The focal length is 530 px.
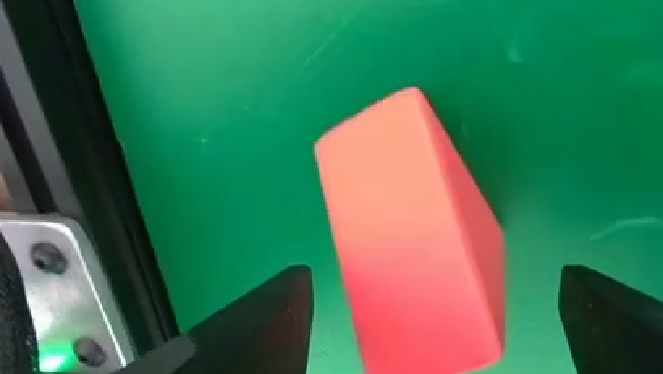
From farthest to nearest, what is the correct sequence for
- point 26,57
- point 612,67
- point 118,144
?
point 118,144, point 26,57, point 612,67

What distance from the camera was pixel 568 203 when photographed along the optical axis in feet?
0.406

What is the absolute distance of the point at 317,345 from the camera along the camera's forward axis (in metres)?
0.168

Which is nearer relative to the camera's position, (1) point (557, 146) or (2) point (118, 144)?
(1) point (557, 146)

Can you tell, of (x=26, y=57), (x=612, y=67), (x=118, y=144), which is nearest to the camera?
(x=612, y=67)

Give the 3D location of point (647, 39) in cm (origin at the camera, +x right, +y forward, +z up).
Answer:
(6.7, 10.4, 3.1)

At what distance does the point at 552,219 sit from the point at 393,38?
0.194 feet

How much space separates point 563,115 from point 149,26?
105 millimetres

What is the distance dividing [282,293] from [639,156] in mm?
86

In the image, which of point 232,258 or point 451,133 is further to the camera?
point 232,258

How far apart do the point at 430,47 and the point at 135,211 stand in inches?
3.95

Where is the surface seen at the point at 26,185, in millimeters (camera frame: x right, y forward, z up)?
(-83, 153, 0)

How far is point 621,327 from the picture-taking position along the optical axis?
0.077 m

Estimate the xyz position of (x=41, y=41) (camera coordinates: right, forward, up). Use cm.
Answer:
(-7.1, 13.7, 3.6)

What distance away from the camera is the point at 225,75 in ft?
0.454

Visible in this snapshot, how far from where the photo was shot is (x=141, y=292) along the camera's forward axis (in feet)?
0.550

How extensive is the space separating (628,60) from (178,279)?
14.2 cm

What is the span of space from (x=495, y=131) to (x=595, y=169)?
0.025 metres

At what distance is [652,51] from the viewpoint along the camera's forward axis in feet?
0.344

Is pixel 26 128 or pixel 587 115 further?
pixel 26 128

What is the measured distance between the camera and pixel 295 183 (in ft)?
0.477

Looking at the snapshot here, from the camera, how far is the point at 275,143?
0.142 meters

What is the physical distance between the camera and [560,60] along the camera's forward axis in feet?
0.366
